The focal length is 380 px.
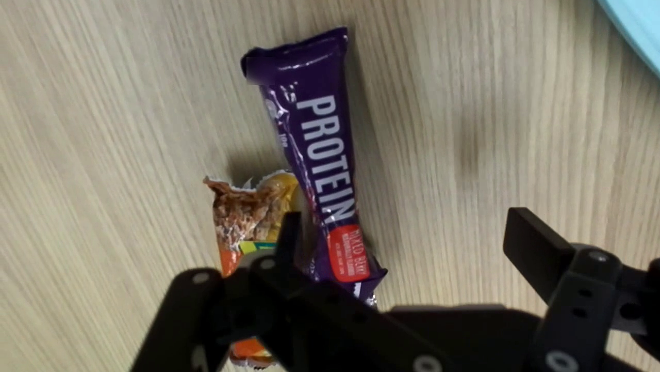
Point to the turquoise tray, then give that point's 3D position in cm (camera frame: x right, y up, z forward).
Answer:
(637,28), at (10.8, 5.4, 13.3)

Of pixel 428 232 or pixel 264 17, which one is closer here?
pixel 264 17

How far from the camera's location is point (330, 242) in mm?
177

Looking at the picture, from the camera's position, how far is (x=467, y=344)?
0.082m

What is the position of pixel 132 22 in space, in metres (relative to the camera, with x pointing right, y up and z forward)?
(-0.095, 0.075, 0.179)

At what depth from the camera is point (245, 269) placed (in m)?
0.118

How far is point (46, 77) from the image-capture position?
0.194 meters

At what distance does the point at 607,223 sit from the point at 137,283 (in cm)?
27.8

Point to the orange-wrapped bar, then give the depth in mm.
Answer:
[247,209], 187 mm

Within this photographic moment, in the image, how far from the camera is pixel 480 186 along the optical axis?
196 mm

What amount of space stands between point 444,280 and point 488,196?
0.058 m

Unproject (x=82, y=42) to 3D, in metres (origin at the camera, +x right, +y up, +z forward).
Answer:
(-0.123, 0.068, 0.185)

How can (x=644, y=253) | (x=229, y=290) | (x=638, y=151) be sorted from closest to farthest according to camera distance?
(x=229, y=290), (x=638, y=151), (x=644, y=253)

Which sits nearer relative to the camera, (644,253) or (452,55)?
(452,55)

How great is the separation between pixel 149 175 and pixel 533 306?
235mm

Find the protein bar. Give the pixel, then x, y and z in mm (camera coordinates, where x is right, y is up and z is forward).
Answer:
(328, 150), at (-2, 14, 166)

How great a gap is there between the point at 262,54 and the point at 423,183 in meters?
0.103

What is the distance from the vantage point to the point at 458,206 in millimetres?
201

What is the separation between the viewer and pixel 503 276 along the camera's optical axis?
0.709 ft

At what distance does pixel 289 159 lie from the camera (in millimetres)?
171
